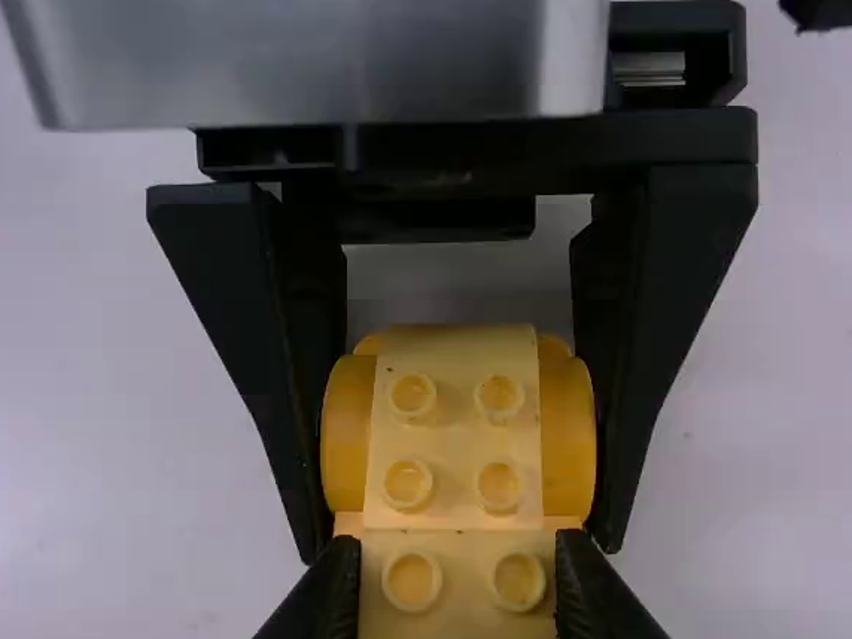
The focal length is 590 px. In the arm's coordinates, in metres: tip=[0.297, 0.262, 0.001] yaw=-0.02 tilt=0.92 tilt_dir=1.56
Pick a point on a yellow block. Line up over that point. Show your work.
Yellow block: at (466, 627)
Where the gripper would land: (466, 568)
Offset right in the image ~ 0.000 m
Offset up in the image ~ -0.008 m
Image right, in the arm's axes = (cos(yaw), sin(yaw)) = (cos(-0.02), sin(-0.02)) = (1.000, -0.020)
Image up, in the arm's axes = (-sin(yaw), cos(yaw)) = (0.020, 1.000)
Move = offset right * image right + offset up * image up = 0.000 * (1.000, -0.020) + (-0.008) * (0.020, 1.000) = (0.000, -0.008) m
New position = tip + move = (0.297, 0.262) + (0.000, -0.008) = (0.297, 0.254) m
Length of the move = sqrt(0.000**2 + (-0.008)**2) = 0.008 m
Lined up before moving (within 0.02 m)? 0.008 < 0.02, so yes
